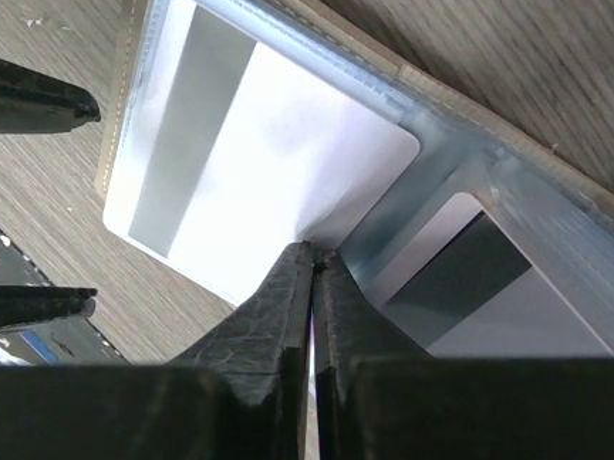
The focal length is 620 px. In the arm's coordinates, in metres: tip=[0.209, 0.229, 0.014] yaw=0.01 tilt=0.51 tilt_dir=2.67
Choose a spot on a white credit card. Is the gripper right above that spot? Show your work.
White credit card: at (283, 141)
Where the gripper would land: (325, 240)
Gap right in the image ≈ -0.004 m
Gap up in the image ≈ 0.035 m
Image right, in the arm's axes = (cos(yaw), sin(yaw)) = (cos(0.01), sin(0.01)) = (1.000, 0.010)
Image up, in the arm's axes = (-sin(yaw), cos(yaw)) = (-0.010, 1.000)
Move = gap right * image right + gap up * image up = -0.004 * (1.000, 0.010) + 0.035 * (-0.010, 1.000) = (-0.004, 0.035) m
Goal = tip + move = (0.209, 0.229) + (-0.004, 0.035) = (0.205, 0.264) m
Distance to move = sqrt((-0.004)^2 + 0.035^2) = 0.035 m
Lined up (within 0.02 m)? 0.035 >= 0.02, so no
